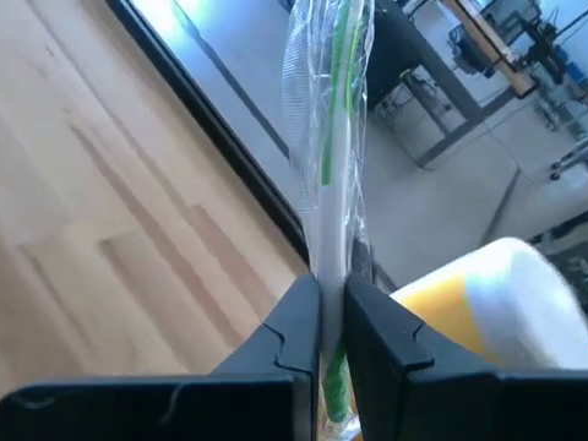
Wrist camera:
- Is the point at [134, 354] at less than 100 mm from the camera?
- No.
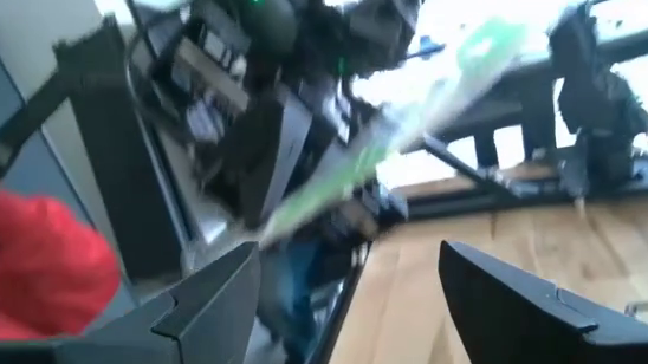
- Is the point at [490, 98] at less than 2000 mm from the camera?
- Yes.
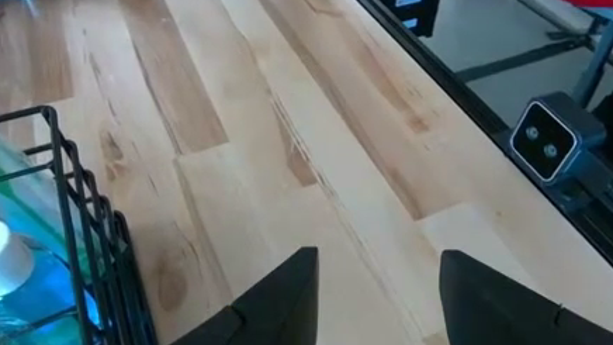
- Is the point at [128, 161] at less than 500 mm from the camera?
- Yes.
